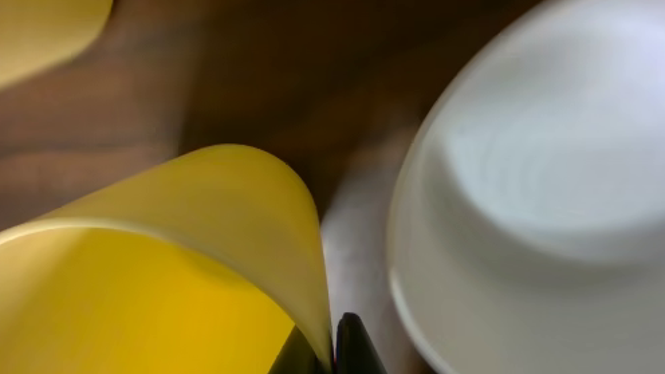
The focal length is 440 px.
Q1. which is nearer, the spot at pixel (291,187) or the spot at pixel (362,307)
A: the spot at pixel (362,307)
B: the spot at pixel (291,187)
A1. B: the spot at pixel (291,187)

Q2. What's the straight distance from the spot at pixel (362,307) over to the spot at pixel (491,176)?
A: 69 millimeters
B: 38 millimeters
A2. A: 69 millimeters

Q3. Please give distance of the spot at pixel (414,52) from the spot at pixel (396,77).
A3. 9 millimeters.

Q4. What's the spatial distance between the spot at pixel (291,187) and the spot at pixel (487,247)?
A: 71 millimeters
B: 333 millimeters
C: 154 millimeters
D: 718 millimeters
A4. A: 71 millimeters

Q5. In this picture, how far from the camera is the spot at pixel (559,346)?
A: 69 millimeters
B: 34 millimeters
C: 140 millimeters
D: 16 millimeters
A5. C: 140 millimeters

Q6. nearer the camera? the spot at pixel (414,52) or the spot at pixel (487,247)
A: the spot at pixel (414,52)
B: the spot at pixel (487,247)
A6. A: the spot at pixel (414,52)

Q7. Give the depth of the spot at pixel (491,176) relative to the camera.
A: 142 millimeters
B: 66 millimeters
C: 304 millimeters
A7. A: 142 millimeters

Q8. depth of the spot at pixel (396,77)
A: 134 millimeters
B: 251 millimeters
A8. A: 134 millimeters

